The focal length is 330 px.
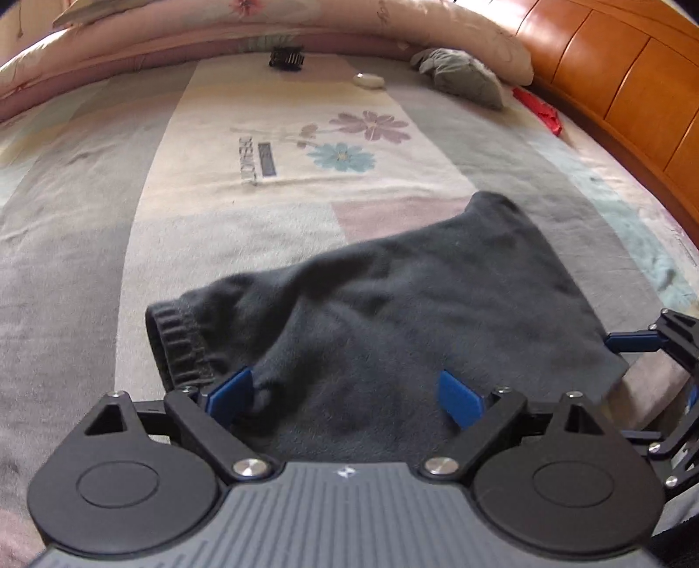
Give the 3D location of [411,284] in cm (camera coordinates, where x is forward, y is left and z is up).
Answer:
(19.4, -3.9, 0.7)

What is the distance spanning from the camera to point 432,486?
0.05 meters

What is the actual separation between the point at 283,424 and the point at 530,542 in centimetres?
12.5

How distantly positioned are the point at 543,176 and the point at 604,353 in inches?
12.08

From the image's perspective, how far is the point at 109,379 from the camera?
0.504 feet

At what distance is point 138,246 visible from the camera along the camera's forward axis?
21.3cm

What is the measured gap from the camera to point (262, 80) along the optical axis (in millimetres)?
471

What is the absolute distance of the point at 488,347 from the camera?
0.582 feet

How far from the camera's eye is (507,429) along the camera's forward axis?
0.07 m

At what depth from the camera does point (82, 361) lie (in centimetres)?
15.5

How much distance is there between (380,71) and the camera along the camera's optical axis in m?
0.59

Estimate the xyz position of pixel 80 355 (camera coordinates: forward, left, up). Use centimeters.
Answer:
(15.6, 17.2, -3.9)

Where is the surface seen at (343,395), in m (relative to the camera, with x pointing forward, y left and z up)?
(0.154, 0.001, -0.049)

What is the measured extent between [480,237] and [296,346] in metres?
0.17

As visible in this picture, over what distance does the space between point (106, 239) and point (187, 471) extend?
0.795 feet

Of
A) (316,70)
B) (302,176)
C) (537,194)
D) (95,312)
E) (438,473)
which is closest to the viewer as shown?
(438,473)

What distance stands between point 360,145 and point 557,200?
0.890 ft

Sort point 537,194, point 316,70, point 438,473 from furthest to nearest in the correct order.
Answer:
point 316,70 → point 537,194 → point 438,473

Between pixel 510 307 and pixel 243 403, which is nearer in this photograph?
pixel 243 403

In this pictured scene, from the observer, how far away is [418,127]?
0.41 m

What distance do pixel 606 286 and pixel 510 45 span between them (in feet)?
3.03

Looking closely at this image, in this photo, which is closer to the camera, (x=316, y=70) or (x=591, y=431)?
(x=591, y=431)
